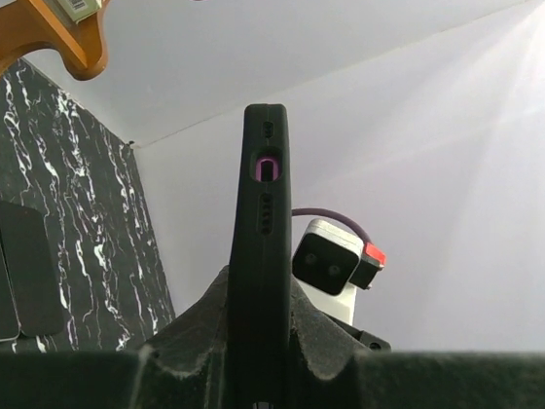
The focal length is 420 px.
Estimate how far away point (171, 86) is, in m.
0.809
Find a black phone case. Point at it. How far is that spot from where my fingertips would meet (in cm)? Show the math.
Where the fingertips would meet: pixel (259, 279), depth: about 14.9 cm
Black phone case: pixel (28, 254), depth: about 45.6 cm
Ahead = object depth - fingertip depth = 45.6 - 14.9 = 30.7 cm
Right of the fingertips: about -25.6 cm
Down from the fingertips: about 1.0 cm
Straight-line distance = sqrt(ahead^2 + right^2 + down^2) = sqrt(30.7^2 + (-25.6)^2 + 1.0^2) = 40.0 cm
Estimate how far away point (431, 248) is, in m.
0.794
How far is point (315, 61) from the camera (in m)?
0.869
